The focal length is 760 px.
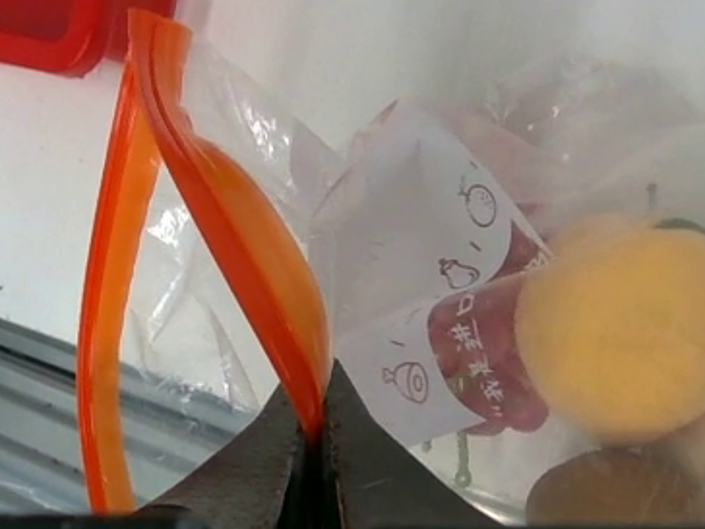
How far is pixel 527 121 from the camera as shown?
34.2 cm

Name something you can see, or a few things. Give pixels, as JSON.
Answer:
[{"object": "clear crinkly zip-top bag", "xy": [405, 229]}]

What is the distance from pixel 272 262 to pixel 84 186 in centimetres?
32.4

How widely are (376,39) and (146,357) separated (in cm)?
19.8

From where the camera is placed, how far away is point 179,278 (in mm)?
386

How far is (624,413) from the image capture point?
268 mm

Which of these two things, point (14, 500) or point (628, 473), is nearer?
point (628, 473)

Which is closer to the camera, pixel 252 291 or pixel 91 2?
pixel 252 291

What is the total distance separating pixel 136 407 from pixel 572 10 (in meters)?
0.28

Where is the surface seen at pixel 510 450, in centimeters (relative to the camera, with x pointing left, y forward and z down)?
(-6.6, 31.8, 7.9)

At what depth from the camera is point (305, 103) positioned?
1.246ft

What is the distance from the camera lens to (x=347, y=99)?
14.65 inches

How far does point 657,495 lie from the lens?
0.910 ft

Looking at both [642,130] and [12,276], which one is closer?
[642,130]

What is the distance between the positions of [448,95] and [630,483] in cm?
18.4

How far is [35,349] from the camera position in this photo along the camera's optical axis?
437mm

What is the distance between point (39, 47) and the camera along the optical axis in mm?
339

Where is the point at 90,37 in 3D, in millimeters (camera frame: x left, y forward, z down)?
(114, 331, -98)
